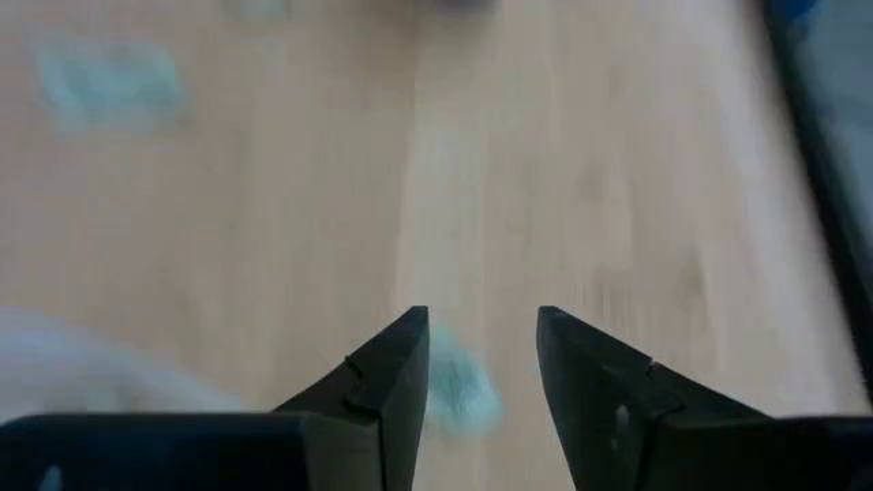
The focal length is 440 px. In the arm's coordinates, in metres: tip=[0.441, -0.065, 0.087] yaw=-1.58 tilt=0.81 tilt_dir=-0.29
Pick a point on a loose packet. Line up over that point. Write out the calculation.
Loose packet: pixel (461, 390)
Where the gripper would land: (406, 373)
Offset right in the image ≈ 0.023 m
Offset up in the image ≈ -0.006 m
Image right, in the arm's axes = (cos(yaw), sin(yaw)) = (cos(-1.58), sin(-1.58)) = (-0.009, -1.000)
Image up, in the arm's axes = (-sin(yaw), cos(yaw)) = (1.000, -0.009)
Move = offset right × image right + offset up × image up = 0.023 × (-0.009, -1.000) + (-0.006) × (1.000, -0.009) = (-0.006, -0.023) m
Goal = tip + move = (0.441, -0.065) + (-0.006, -0.023) = (0.435, -0.088) m
Distance to move = √((-0.006)² + (-0.023)²) = 0.024 m
Lined up before moving (within 0.02 m)? 0.024 ≥ 0.02, so no
